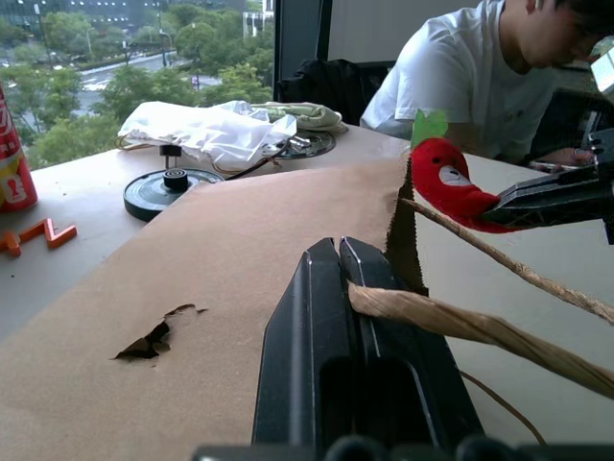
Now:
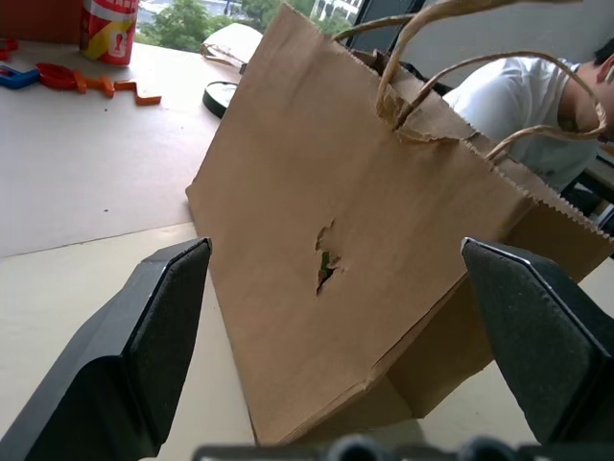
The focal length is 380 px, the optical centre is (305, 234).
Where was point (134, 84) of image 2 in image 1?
[43, 225]
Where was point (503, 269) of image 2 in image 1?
on the gripper
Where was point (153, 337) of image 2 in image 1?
on the gripper
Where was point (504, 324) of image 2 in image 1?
on the gripper
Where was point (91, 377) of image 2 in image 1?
on the gripper
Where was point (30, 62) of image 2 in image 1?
out of view
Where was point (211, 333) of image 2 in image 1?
out of view
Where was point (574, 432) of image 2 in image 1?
on the gripper
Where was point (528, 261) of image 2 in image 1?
on the gripper
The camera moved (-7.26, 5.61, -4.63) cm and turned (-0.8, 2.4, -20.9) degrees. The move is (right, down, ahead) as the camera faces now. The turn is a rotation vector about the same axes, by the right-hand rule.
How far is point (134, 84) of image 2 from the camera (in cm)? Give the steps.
In image 1: (43, 225)
Lens distortion: small
With the camera's turn undone = (43, 225) rotated by (0.8, -2.4, 20.9) degrees = (41, 121)
Shift in x = 41 - 134 = -93 px
Pixels from centre = 41 - 305 = -264 px
Depth = (focal length × move right - pixels from centre × move ahead) / shift = (380 × (-7.26) - (-264) × (-4.63)) / (-93) = (-2758.8 - 1222.32) / (-93) = -3981.12 / (-93) = 42.8 cm
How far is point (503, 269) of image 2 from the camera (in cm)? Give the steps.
In image 1: it moves with the camera, so can't triangulate
Estimated depth ≈ 8.5 cm
